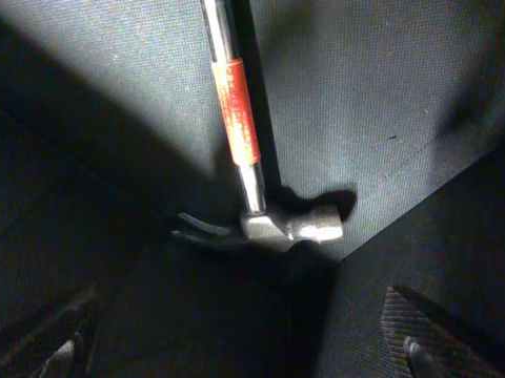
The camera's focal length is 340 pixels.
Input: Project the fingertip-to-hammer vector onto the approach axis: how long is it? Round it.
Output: ~0.05 metres
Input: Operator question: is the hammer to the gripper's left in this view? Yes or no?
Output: No
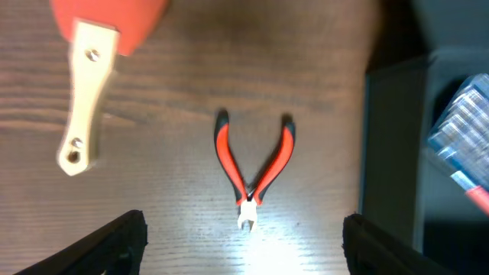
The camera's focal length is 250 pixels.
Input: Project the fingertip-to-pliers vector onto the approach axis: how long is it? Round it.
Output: ~0.11 metres
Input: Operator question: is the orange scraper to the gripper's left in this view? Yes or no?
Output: Yes
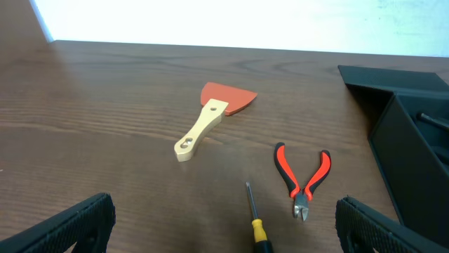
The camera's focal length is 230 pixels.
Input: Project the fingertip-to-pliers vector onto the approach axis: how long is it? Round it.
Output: ~0.12 metres
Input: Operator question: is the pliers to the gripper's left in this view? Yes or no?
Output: No
